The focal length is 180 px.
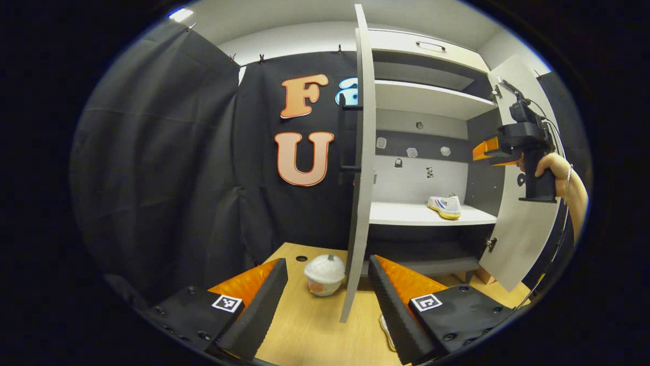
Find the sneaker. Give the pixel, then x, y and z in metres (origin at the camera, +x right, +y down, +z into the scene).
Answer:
[445,205], at (0.401, 0.087, 0.478)

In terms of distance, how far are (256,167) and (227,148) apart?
249 millimetres

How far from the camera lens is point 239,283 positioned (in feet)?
0.303

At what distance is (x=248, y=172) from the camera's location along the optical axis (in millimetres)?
1061

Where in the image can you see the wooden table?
(311, 331)

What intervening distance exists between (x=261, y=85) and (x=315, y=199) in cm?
101.6

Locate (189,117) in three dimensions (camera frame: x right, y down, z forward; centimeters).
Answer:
(-74.7, -40.2, 66.8)

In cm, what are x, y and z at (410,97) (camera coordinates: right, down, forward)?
(35.7, -40.3, 58.0)

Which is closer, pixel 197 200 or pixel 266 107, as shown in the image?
pixel 197 200

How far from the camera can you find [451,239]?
69.0 centimetres

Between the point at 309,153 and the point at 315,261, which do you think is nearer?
the point at 315,261

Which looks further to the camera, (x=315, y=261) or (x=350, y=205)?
(x=350, y=205)

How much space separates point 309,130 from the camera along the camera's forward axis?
0.986 m

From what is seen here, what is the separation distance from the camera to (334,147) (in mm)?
954

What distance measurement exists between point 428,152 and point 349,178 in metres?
0.458

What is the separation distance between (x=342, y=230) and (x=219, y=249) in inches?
29.67

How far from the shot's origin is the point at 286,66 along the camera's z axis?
1.005 metres

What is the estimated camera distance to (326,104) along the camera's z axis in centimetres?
95.4

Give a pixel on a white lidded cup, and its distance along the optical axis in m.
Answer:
(325, 274), 0.498 m

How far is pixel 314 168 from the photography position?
3.260 feet
